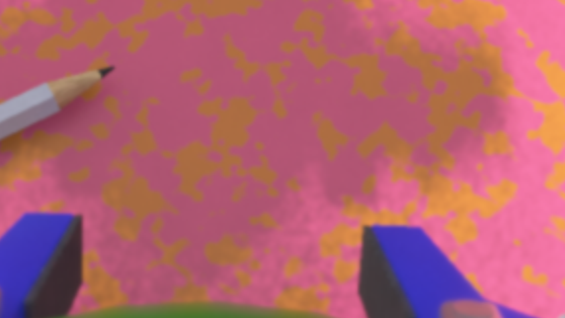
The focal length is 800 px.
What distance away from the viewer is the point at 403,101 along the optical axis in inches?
6.91

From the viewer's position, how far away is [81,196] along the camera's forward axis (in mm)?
160

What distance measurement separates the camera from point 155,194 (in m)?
0.16

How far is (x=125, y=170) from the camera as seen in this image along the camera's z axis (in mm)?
163

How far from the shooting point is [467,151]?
6.77 inches

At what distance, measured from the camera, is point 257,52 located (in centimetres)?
17.7

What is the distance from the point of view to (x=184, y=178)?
0.536 feet

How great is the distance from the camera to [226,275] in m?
0.16

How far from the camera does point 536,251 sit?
16.4 centimetres
